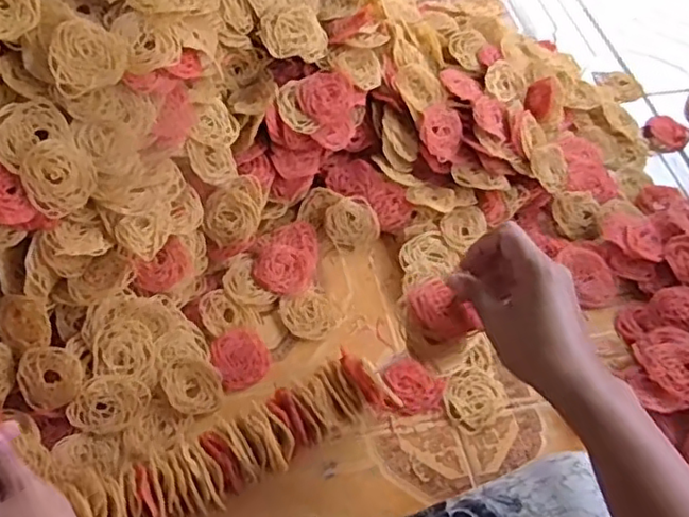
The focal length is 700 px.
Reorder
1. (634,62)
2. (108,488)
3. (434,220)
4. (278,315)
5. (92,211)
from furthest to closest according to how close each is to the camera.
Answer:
(634,62) → (434,220) → (278,315) → (92,211) → (108,488)

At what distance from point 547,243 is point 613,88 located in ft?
1.014

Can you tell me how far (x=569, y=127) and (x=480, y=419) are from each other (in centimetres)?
42.5

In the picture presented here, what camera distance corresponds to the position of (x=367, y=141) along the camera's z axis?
2.695ft

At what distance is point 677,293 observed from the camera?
744 mm

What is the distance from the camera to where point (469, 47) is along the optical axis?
881 millimetres

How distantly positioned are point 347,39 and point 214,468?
0.494 metres

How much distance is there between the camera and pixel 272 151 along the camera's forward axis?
76.5cm

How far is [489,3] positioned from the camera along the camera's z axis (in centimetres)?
105.7

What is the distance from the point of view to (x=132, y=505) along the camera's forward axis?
0.557 meters

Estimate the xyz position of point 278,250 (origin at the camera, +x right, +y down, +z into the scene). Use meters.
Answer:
(-0.074, -0.009, 0.765)

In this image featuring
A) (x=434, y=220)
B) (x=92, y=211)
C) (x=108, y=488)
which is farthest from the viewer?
(x=434, y=220)

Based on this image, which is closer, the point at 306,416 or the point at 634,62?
the point at 306,416

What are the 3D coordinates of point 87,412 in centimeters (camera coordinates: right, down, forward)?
(-23.9, 14.3, 63.1)

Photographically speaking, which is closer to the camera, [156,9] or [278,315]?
[156,9]

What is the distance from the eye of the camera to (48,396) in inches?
24.54

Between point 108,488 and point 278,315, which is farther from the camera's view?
point 278,315

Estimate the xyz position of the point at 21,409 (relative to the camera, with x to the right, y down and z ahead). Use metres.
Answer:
(-0.299, 0.139, 0.626)

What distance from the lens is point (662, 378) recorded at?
67.8cm

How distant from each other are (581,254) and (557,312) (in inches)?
13.18

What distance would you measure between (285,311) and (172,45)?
28.5 cm

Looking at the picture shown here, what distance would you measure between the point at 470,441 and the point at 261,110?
1.300ft

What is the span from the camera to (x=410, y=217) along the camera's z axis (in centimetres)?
80.5
